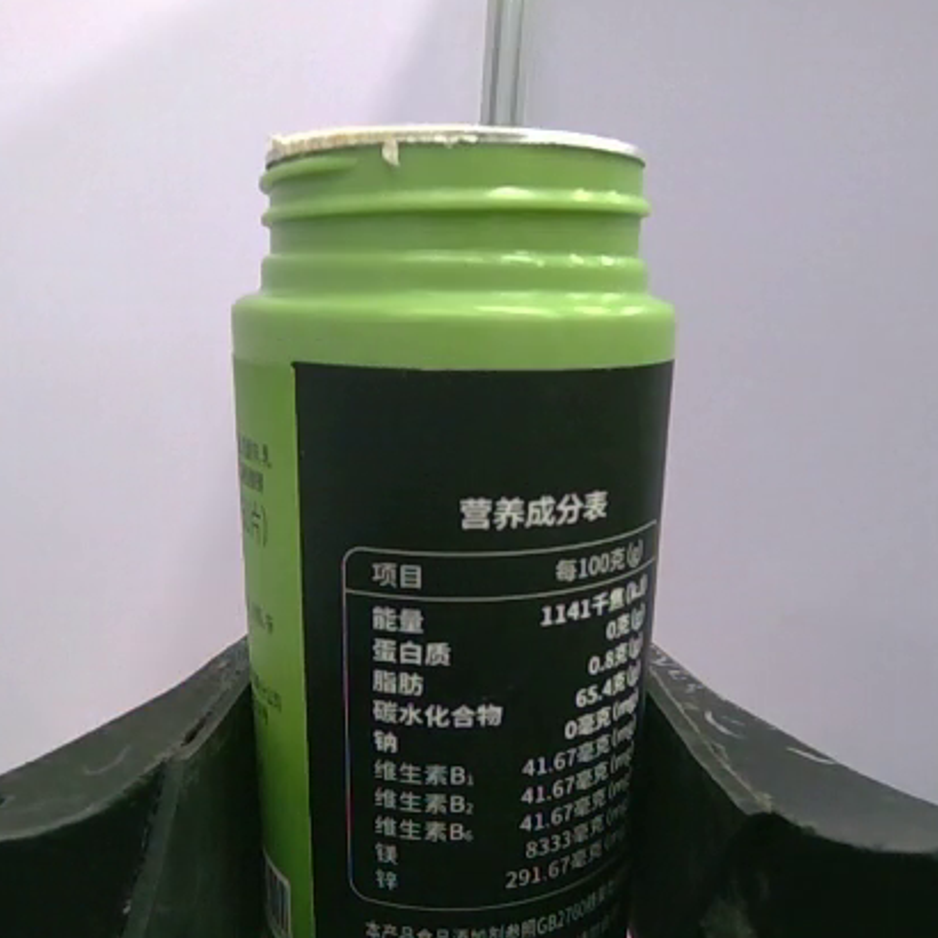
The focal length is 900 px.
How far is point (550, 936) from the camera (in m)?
0.10
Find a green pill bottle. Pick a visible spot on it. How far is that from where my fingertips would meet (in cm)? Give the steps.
Where the fingertips would meet: at (447, 648), depth ~ 14.9 cm
Green pill bottle: at (451, 342), depth ~ 8.1 cm
Forward = object depth - fingertip depth = 8.1 - 14.9 = -6.8 cm
Right of the fingertips ~ 0.1 cm
Down from the fingertips ~ -3.7 cm
Distance = sqrt(forward**2 + right**2 + down**2) = sqrt((-6.8)**2 + 0.1**2 + (-3.7)**2) = 7.7 cm
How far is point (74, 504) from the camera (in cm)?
65.6
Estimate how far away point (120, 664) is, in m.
0.71
